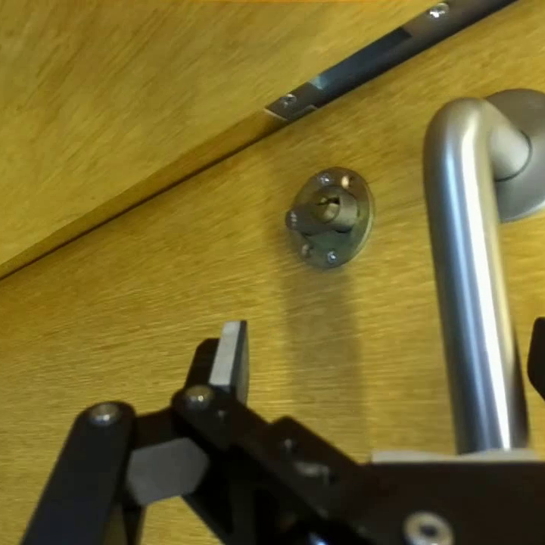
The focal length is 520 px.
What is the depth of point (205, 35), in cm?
18.3
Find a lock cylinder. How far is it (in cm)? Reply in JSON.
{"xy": [331, 215], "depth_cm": 22.3}
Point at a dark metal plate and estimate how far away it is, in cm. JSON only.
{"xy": [361, 68], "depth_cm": 21.5}
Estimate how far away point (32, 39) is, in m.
0.17
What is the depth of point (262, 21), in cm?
17.9
